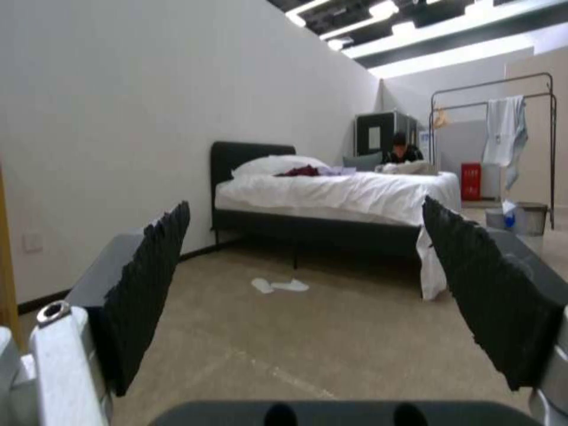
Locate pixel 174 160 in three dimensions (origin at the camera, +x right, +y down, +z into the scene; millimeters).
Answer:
(-958, -338, 2507)

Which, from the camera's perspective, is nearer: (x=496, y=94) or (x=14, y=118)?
(x=14, y=118)

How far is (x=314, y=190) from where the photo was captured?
2148 millimetres

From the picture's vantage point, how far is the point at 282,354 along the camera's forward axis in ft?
4.141

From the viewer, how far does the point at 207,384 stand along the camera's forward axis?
1.101m

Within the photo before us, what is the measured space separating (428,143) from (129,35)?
437.8 cm

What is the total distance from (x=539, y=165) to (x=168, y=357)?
469.5 cm

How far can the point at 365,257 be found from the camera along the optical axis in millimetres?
2457

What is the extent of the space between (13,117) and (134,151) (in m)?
0.695

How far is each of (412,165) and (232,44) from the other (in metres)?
2.025

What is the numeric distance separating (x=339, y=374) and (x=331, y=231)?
103.4cm

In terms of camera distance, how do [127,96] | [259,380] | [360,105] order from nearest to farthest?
[259,380]
[127,96]
[360,105]

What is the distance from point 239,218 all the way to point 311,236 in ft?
2.485

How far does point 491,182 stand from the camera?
519.8cm

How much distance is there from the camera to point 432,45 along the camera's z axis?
7074 mm

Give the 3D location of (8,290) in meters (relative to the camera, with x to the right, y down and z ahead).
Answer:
(-1.302, 0.280, 1.352)

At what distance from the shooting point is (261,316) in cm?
158.7

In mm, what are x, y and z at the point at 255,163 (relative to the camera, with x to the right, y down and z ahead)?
(-291, -362, 2857)

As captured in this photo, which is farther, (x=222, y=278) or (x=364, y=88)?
(x=364, y=88)

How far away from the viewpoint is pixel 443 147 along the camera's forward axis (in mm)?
5376

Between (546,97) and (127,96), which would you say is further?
(546,97)

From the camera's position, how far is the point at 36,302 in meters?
1.741

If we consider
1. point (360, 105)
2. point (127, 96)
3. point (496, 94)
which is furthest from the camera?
point (360, 105)
